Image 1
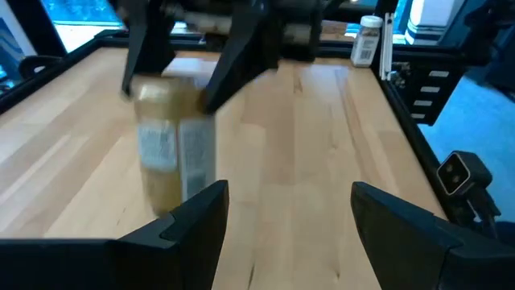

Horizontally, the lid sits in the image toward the left.
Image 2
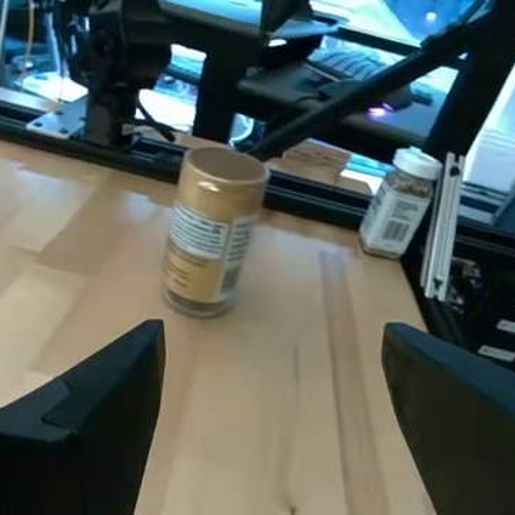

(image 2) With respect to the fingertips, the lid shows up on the right side of the frame.
